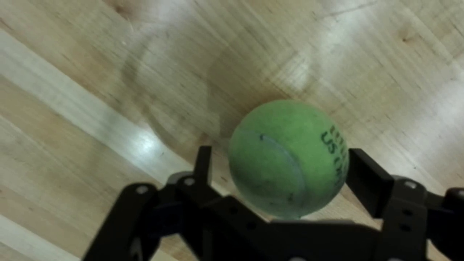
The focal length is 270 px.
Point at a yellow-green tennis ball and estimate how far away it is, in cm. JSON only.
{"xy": [289, 160], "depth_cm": 12.2}
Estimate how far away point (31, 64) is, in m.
0.170
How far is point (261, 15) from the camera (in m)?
0.157
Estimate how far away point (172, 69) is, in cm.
16.9
